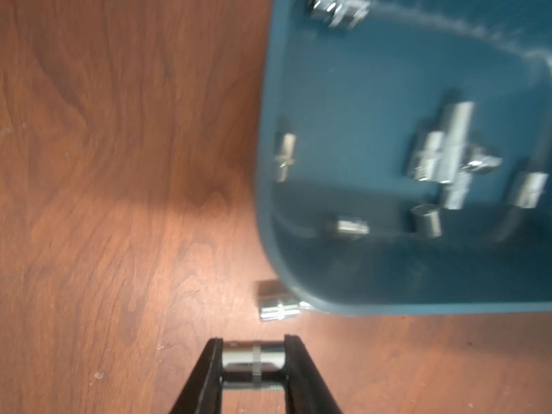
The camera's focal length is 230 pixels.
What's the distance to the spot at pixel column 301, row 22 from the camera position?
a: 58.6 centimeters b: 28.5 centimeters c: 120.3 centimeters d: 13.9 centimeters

d

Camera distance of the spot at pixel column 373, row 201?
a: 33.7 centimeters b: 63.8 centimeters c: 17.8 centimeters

c

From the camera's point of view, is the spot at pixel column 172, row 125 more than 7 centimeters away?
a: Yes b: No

a

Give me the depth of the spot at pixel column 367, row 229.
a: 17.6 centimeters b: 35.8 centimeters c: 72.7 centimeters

a

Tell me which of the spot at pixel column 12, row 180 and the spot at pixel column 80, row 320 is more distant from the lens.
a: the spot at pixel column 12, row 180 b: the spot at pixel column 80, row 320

b

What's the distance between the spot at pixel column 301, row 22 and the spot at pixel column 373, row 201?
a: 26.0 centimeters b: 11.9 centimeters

b

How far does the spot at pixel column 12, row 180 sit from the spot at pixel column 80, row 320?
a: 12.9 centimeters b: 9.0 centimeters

b

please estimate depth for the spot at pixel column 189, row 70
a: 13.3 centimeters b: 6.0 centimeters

a

